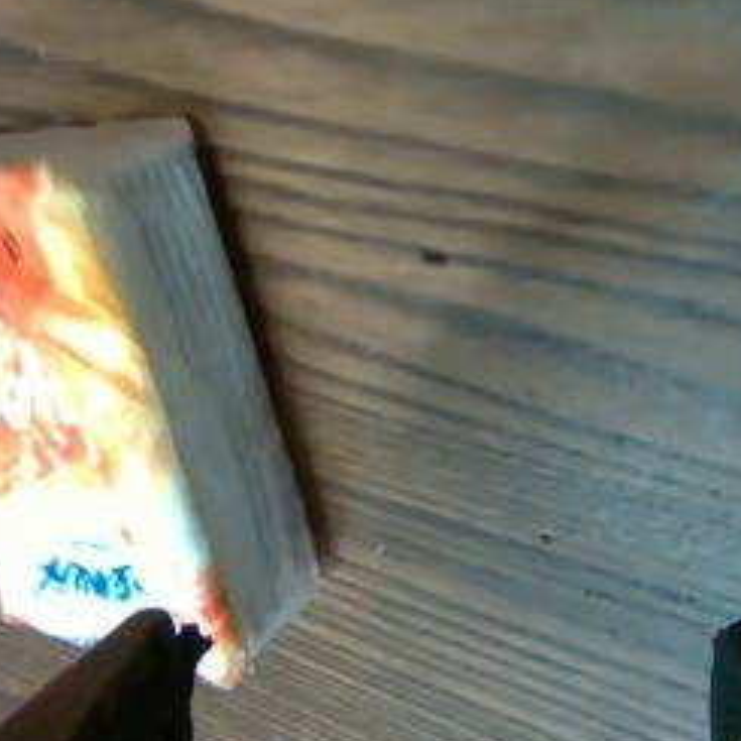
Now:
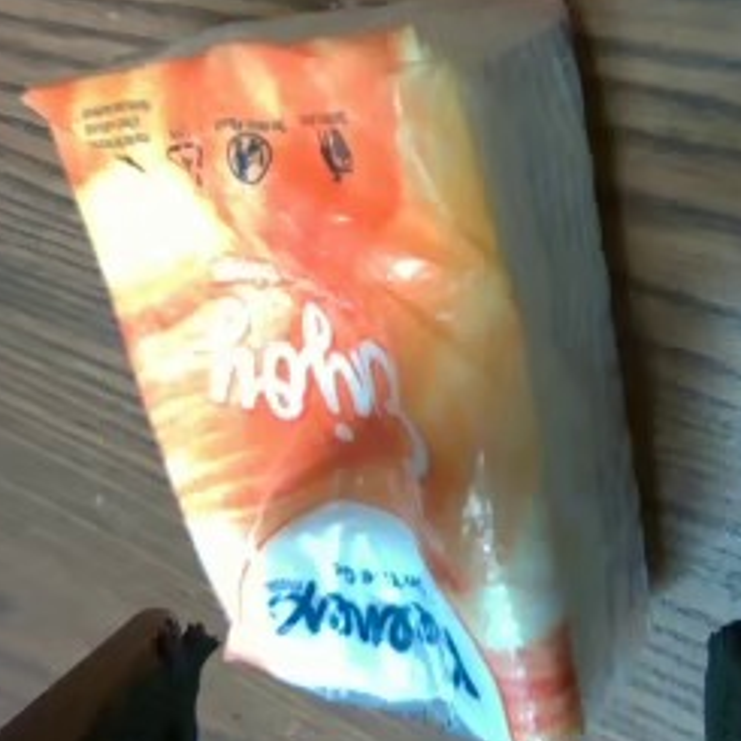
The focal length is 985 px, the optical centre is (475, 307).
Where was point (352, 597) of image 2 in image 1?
[85, 563]
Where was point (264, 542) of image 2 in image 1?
[16, 525]
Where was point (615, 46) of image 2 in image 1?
[231, 154]
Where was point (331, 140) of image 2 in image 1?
[6, 236]
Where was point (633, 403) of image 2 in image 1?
[290, 408]
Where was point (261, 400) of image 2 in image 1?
[1, 417]
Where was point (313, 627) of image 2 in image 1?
[60, 589]
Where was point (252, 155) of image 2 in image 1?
out of view
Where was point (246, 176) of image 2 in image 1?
out of view
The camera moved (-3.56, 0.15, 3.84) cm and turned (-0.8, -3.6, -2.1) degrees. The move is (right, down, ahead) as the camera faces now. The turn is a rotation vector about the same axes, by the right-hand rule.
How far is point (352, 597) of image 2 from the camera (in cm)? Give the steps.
In image 1: (85, 563)
Lens distortion: small
Corrected for the turn = (85, 563) rotated by (0.8, 3.6, 2.1) degrees = (148, 530)
Disparity in x = 148 - 352 = -204 px
Pixels from centre = 148 - 475 = -327 px
Depth = (focal length * move right - pixels from centre * move ahead) / disparity = (985 * (-3.56) - (-327) * 3.84) / (-204) = (-3506.6 - (-1255.68)) / (-204) = -2250.92 / (-204) = 11.0 cm
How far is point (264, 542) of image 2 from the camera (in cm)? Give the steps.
In image 1: (16, 525)
Lens distortion: small
Corrected for the turn = (16, 525) rotated by (0.8, 3.6, 2.1) degrees = (83, 490)
Disparity in x = 83 - 264 = -181 px
Pixels from centre = 83 - 475 = -392 px
Depth = (focal length * move right - pixels from centre * move ahead) / disparity = (985 * (-3.56) - (-392) * 3.84) / (-181) = (-3506.6 - (-1505.28)) / (-181) = -2001.32 / (-181) = 11.1 cm
